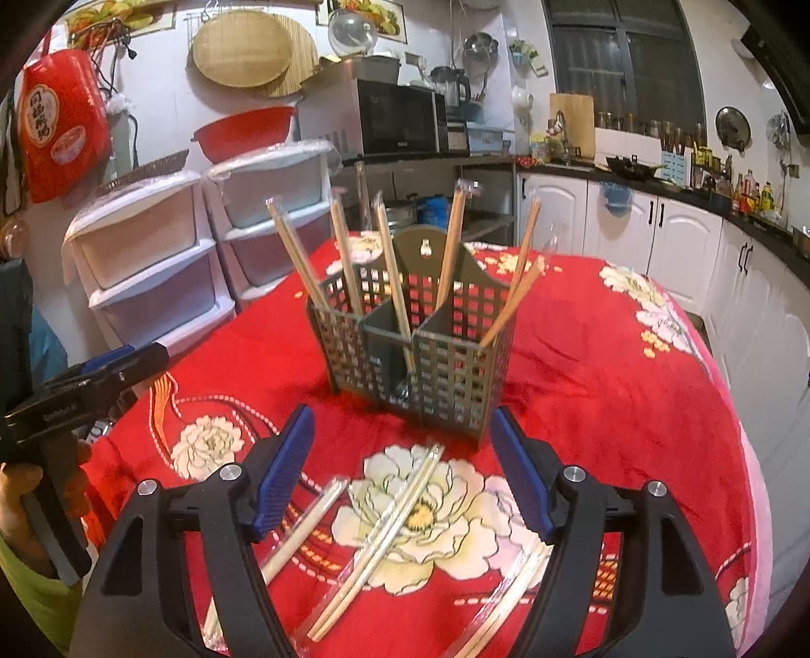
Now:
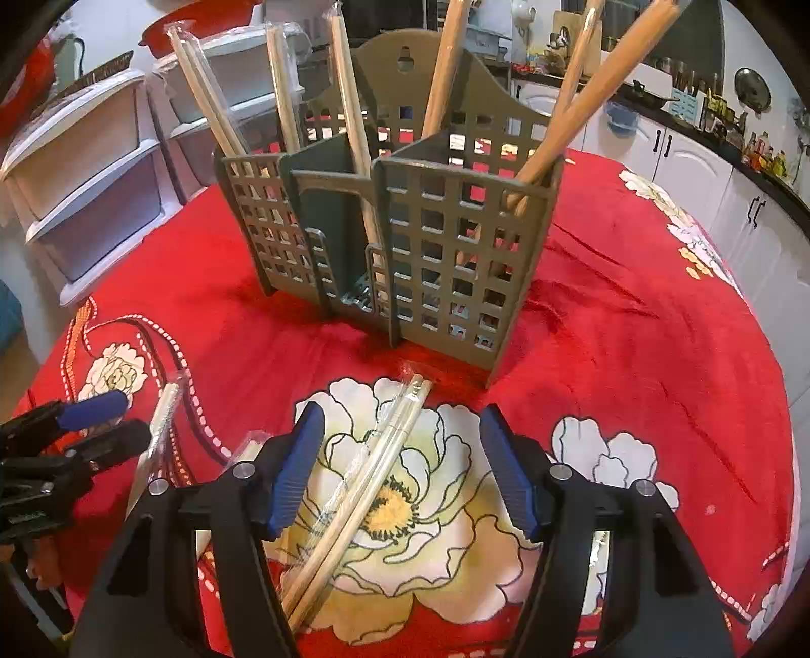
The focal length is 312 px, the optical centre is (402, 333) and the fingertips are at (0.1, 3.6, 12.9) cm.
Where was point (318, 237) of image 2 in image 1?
[377, 363]
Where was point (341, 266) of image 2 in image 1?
[388, 377]
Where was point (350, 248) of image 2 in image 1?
[393, 366]
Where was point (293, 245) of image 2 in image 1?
[359, 365]
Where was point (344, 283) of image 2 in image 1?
[389, 387]
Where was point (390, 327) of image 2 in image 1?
[420, 416]
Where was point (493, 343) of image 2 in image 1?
[478, 424]
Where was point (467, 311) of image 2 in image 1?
[462, 407]
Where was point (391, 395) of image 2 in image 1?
[420, 454]
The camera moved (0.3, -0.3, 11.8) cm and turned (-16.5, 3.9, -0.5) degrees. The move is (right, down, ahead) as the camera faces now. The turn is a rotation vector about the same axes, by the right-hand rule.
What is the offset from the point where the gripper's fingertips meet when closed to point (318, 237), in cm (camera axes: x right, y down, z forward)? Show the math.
Match in image 1: (377, 363)
Lens distortion: too large to triangulate
Depth by eye: about 14.7 cm
Right of the camera: about -4.2 cm
Down from the camera: about -4.8 cm
From the fingertips = (right, down, depth) - fingertips = (-4.2, -4.8, 14.7) - (0.1, 3.6, 12.9) = (-4.3, -8.4, 1.8) cm
If I closed now, would that point be between the fingertips? no
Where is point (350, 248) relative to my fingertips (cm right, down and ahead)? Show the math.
Match in image 1: (393, 366)
Lens distortion: too large to triangulate
Depth by eye: about 17.0 cm
Right of the camera: about -2.9 cm
Down from the camera: about -4.8 cm
From the fingertips = (right, down, depth) - fingertips = (-2.9, -4.8, 17.0) - (0.1, 3.6, 12.9) = (-3.0, -8.4, 4.1) cm
If I closed now, would that point be between the fingertips? no
